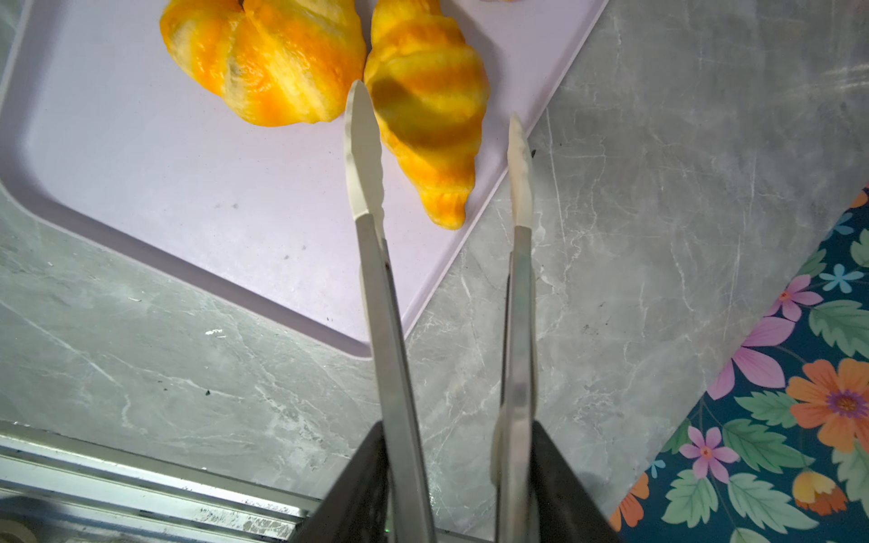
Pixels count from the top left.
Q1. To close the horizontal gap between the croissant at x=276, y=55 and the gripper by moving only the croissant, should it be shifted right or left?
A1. Right

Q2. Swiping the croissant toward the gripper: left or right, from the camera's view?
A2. Right

